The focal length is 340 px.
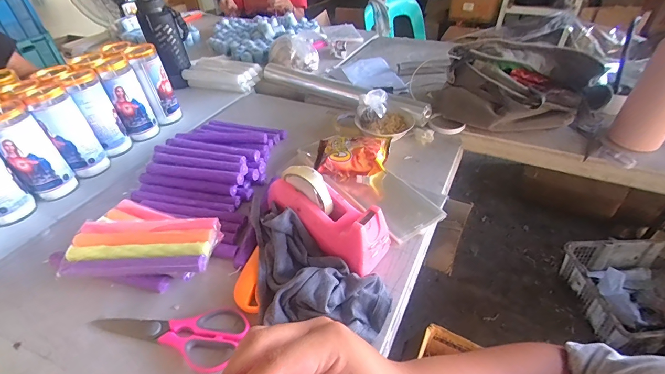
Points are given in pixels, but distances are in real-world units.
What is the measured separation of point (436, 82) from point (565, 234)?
103.5 centimetres

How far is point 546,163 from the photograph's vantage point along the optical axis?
70.4 cm

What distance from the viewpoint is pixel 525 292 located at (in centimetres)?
123.1

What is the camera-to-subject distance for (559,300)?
1.198 meters

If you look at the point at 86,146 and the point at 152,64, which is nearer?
the point at 86,146

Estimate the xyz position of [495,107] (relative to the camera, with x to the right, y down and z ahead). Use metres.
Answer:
(0.334, -0.164, 0.691)

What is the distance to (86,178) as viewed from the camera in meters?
0.686

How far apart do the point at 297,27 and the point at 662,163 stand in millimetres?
1069

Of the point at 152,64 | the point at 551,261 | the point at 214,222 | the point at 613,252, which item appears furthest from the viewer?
the point at 551,261

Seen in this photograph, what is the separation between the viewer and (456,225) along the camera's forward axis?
128.2 centimetres

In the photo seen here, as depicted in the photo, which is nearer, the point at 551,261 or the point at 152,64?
the point at 152,64

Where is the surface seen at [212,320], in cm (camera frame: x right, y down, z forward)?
(-15.2, 17.0, 42.6)

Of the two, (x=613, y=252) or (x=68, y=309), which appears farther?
(x=613, y=252)

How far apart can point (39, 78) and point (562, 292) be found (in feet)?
5.364

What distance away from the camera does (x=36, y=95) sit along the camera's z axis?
0.599 metres

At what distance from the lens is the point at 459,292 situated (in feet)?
4.104

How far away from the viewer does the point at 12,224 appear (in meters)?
0.595

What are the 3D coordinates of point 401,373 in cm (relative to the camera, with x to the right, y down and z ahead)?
(4.6, 12.4, 22.4)

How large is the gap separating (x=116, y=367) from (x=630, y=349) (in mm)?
1346

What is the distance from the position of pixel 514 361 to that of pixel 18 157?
0.781 meters

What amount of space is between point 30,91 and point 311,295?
2.096ft

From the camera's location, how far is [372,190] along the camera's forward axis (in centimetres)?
61.8

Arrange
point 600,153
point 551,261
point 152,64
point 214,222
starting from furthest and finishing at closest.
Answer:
point 551,261 > point 152,64 > point 600,153 > point 214,222
